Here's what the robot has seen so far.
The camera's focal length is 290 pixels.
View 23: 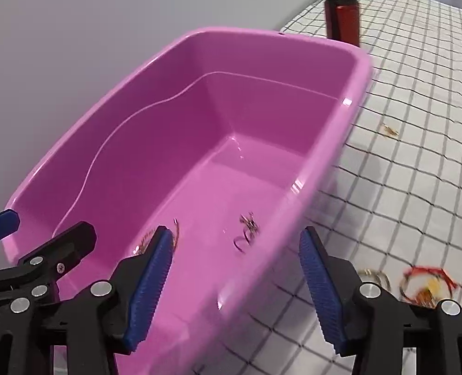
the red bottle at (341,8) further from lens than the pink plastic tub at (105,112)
yep

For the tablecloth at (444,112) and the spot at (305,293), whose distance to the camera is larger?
tablecloth at (444,112)

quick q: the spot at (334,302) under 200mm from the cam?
yep

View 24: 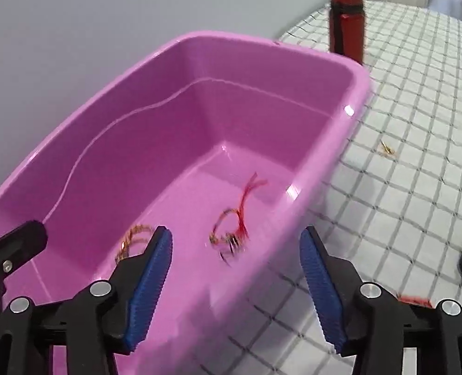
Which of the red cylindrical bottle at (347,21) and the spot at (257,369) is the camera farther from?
red cylindrical bottle at (347,21)

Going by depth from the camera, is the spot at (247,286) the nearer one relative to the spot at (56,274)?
yep

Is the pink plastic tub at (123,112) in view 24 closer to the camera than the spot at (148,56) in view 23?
yep

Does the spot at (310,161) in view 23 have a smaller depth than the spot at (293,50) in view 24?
yep

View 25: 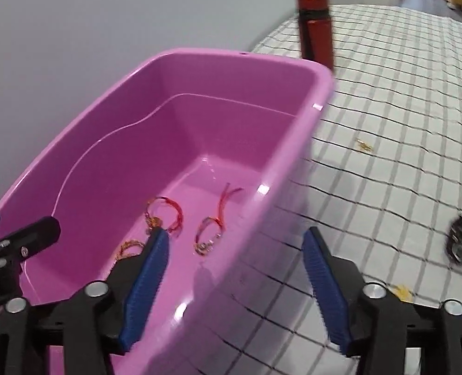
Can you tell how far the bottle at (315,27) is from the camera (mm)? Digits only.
443

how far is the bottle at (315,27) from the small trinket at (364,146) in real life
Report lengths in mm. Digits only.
236

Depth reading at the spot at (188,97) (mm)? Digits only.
383

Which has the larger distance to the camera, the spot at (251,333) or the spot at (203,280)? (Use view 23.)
spot at (203,280)

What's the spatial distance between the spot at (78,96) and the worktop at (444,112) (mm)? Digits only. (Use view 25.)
633

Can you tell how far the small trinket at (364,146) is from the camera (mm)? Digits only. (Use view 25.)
415

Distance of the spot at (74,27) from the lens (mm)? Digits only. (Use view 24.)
292

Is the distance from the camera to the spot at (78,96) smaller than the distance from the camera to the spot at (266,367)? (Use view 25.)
nope

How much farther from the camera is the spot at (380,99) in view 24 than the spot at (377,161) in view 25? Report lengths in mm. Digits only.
64

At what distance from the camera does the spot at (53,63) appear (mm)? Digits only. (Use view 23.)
296

